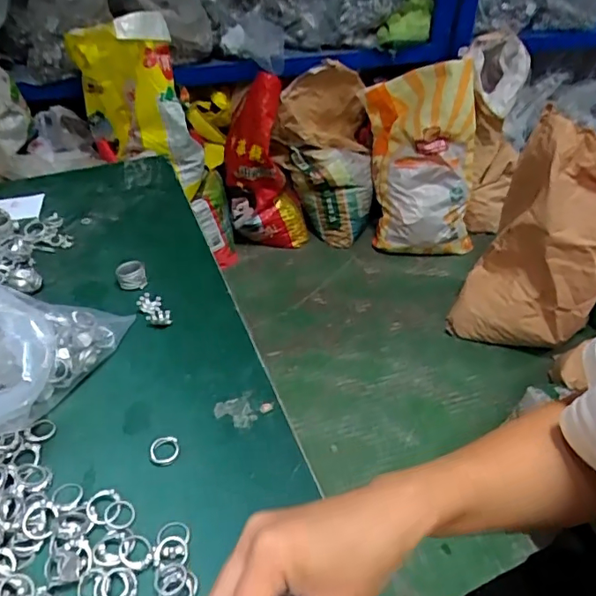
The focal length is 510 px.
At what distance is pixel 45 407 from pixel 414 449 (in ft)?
3.296

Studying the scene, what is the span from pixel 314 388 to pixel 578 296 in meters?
0.713

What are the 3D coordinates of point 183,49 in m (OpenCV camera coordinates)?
(-0.349, -0.758, 1.548)

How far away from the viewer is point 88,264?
54.8 centimetres

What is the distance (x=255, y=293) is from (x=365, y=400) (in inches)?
21.50

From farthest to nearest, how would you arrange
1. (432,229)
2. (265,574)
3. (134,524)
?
1. (432,229)
2. (134,524)
3. (265,574)

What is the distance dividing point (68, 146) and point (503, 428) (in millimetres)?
1557

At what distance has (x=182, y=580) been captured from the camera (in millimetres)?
307

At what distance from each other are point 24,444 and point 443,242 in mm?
1617

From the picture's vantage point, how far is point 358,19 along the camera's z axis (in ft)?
5.722

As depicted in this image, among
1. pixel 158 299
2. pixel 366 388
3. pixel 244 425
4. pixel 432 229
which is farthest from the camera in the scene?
pixel 432 229

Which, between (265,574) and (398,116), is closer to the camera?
(265,574)

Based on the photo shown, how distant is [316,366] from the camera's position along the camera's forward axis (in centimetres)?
144.8

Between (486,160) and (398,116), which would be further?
(486,160)

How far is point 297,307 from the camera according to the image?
164.9 cm

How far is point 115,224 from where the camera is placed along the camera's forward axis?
0.605m

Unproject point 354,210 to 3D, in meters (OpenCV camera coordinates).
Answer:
(0.204, -0.315, 1.831)

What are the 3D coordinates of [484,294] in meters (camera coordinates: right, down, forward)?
(0.536, -0.012, 1.470)

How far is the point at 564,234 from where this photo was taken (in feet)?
4.049

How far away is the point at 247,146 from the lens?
5.376 feet

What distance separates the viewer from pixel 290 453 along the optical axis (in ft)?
1.245

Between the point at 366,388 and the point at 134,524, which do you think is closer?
the point at 134,524

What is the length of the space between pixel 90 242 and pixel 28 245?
0.064 metres
